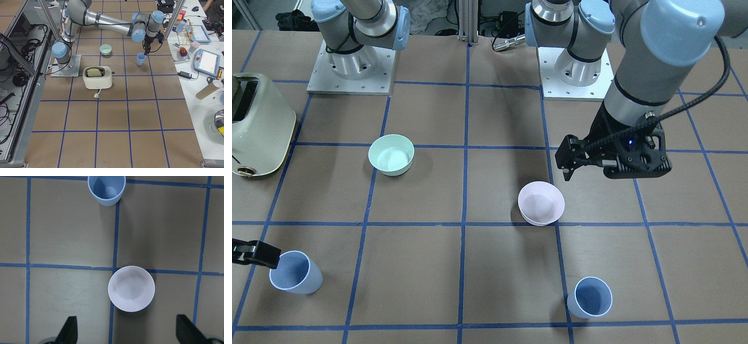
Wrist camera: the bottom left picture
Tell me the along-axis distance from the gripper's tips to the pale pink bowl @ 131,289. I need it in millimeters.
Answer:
290mm
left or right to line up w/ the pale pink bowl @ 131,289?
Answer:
Right
